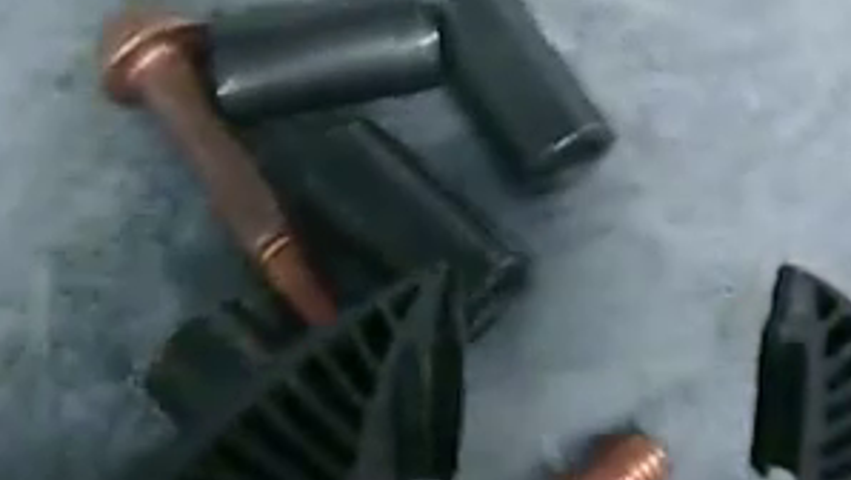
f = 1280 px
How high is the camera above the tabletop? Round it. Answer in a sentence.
It's 0.19 m up.

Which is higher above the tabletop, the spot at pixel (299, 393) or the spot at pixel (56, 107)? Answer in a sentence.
The spot at pixel (299, 393) is higher.

